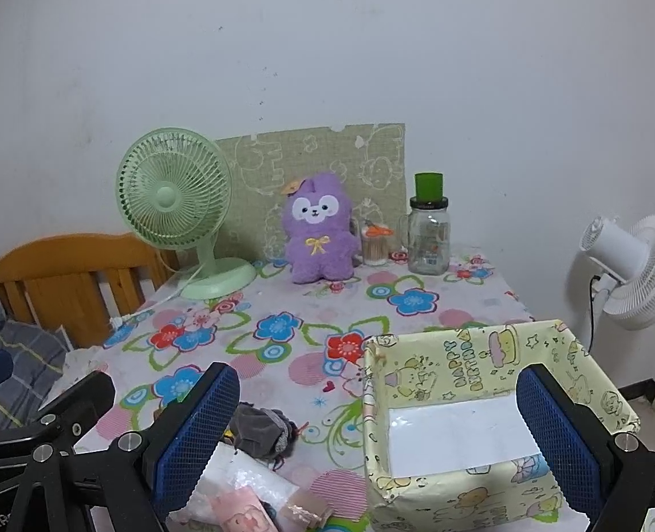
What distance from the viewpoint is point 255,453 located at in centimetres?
27.6

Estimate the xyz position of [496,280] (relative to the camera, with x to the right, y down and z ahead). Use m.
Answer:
(0.307, 0.026, 0.592)

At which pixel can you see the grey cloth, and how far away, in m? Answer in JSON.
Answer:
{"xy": [260, 434], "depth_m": 0.281}

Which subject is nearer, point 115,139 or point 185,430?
point 185,430

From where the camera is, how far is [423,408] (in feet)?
1.070

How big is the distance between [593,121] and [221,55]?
0.878m

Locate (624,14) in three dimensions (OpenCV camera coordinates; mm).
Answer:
(731, -670, 478)

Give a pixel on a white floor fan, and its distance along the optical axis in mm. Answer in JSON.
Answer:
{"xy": [636, 266], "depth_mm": 542}

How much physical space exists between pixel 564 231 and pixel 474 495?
78.6 centimetres

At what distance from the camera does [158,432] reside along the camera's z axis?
75mm

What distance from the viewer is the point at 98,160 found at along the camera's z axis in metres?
0.750

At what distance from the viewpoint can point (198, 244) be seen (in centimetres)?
61.5

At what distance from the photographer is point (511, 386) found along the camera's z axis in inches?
12.18

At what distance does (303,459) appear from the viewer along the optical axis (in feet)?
0.989

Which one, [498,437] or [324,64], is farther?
[324,64]

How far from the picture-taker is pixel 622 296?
0.576 metres

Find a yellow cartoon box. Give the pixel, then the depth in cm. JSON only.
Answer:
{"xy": [494, 425], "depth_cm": 29.0}

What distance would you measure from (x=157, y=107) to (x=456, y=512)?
34.85 inches

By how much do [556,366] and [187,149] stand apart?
589 millimetres

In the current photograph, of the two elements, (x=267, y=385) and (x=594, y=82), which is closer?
(x=267, y=385)
